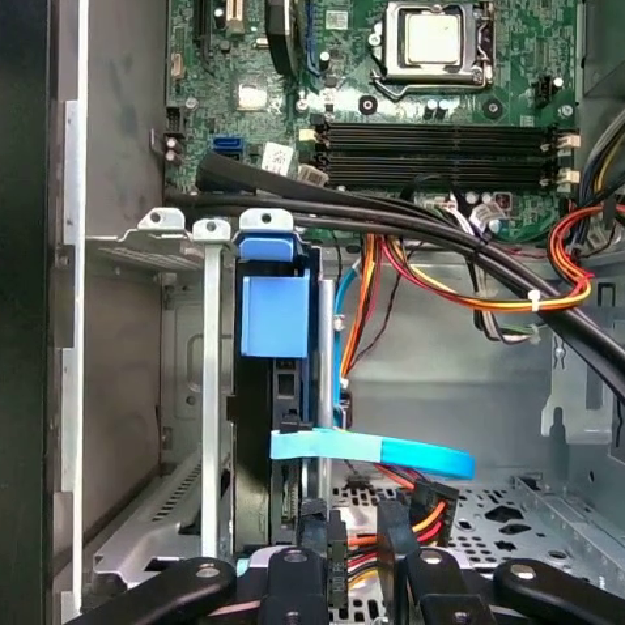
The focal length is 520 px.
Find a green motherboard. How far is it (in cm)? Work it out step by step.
Location: (225, 89)
Edge pixels: (168, 93), (574, 93)
Span in pixels = 574 - 168 = 406 px
Physical span ≈ 24.5 cm
Depth = focal length · physical span / span in pixels = 520 · 24.5 / 406 = 31.4 cm
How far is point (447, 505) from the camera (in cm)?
17.8
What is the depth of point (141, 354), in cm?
28.3
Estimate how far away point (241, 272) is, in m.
0.17
